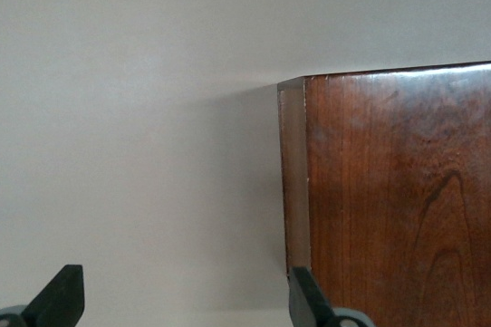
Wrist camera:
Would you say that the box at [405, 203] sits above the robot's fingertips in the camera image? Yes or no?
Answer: Yes
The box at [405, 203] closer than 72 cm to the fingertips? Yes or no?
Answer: Yes
